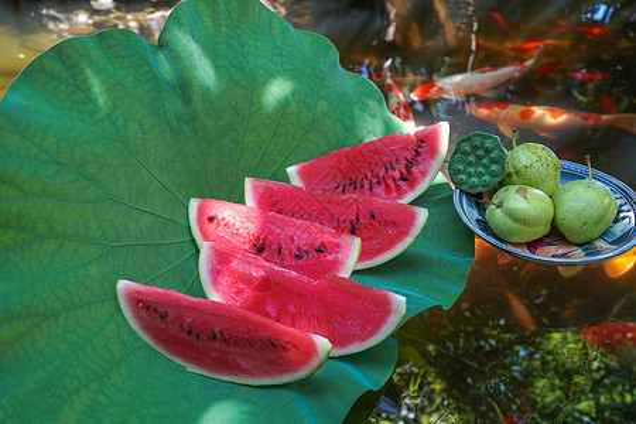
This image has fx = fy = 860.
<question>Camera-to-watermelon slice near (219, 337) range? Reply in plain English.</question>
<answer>Along the camera's viewing axis, the watermelon slice near (219, 337) is 33.9 in out.</answer>
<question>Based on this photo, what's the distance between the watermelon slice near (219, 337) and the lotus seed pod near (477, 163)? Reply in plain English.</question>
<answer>Measured point to point, the watermelon slice near (219, 337) and the lotus seed pod near (477, 163) are 14.7 in apart.</answer>
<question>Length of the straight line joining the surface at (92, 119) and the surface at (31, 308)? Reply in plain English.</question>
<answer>Between the surface at (92, 119) and the surface at (31, 308), the distance is 8.7 in.</answer>
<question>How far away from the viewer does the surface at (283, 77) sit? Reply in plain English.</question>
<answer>Looking through the camera, the surface at (283, 77) is about 43.0 in away.</answer>
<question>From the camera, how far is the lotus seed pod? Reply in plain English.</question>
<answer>The lotus seed pod appears at a camera distance of 40.1 in.</answer>
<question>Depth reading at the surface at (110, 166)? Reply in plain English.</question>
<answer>The camera depth at the surface at (110, 166) is 36.9 in.</answer>
